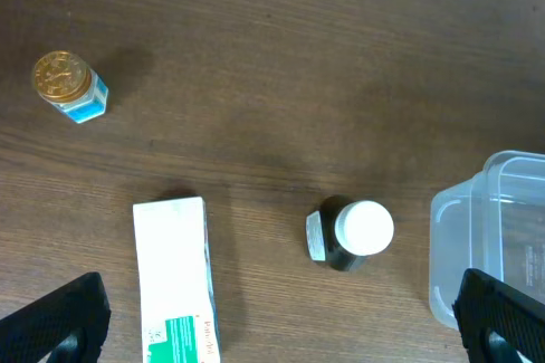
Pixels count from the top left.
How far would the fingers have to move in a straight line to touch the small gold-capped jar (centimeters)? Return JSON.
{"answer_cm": 25.1}
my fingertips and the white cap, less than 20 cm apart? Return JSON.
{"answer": true}
